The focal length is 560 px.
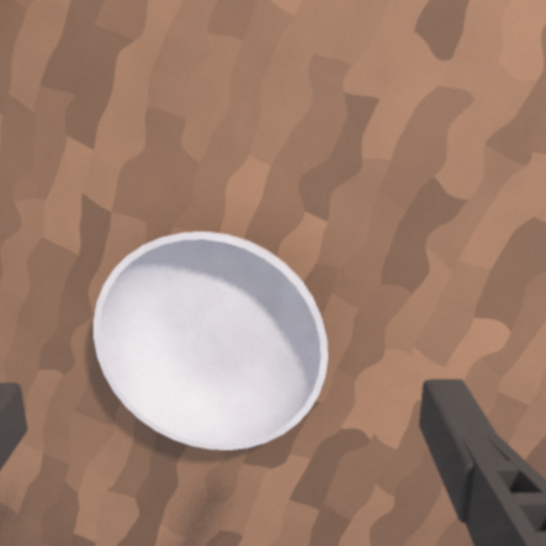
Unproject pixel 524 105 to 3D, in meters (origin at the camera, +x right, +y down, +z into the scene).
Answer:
(0.102, -0.068, 0.225)

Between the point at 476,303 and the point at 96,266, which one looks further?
the point at 96,266

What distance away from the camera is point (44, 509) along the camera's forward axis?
34.3 cm

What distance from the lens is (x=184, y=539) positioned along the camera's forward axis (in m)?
0.333

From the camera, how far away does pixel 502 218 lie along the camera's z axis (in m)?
0.242

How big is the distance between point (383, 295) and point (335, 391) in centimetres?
5.7

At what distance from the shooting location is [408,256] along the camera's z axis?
25.4 cm

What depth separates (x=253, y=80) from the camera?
24.0 centimetres

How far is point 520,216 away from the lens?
24.0 cm

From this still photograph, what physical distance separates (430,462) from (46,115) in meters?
0.252

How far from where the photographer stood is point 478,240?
0.809ft

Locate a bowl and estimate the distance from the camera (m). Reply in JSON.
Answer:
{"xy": [211, 340], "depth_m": 0.281}

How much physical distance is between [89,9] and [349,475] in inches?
10.07

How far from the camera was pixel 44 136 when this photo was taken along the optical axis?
0.867 ft

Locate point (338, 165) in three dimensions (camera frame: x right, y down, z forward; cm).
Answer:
(2.9, -4.7, 24.6)

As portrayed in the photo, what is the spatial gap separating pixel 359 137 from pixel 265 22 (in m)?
0.061
